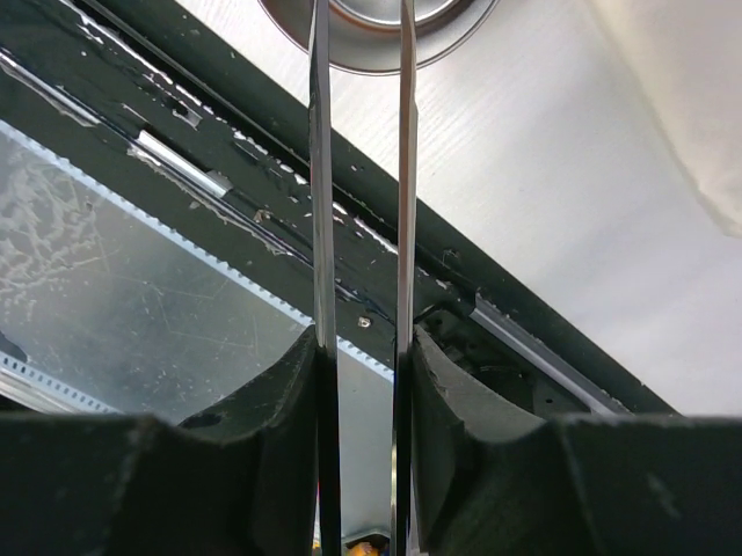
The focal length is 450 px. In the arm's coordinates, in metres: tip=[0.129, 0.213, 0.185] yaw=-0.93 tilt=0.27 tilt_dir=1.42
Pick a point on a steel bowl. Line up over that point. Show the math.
Steel bowl: at (364, 26)
Where the gripper would land: (419, 128)
Gap right in the image ≈ -0.032 m
Gap up in the image ≈ 0.060 m
Image right, in the arm's axes = (cos(yaw), sin(yaw)) = (cos(-0.93), sin(-0.93)) = (0.598, -0.802)
Image up, in the arm's axes = (-sin(yaw), cos(yaw)) = (0.802, 0.598)
Move = gap right · image right + gap up · image up = -0.032 · (0.598, -0.802) + 0.060 · (0.802, 0.598) = (0.029, 0.062) m
New position = tip + move = (0.129, 0.213) + (0.029, 0.062) = (0.158, 0.275) m
Length of the move = √(0.029² + 0.062²) = 0.068 m
Already lined up (within 0.02 m)? 0.068 ≥ 0.02, so no
